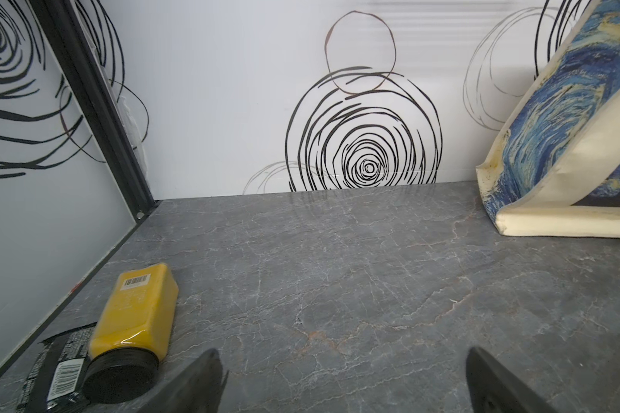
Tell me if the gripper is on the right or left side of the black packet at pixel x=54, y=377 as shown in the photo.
Right
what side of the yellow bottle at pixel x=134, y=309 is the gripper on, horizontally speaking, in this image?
Right
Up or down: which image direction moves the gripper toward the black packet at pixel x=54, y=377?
Down
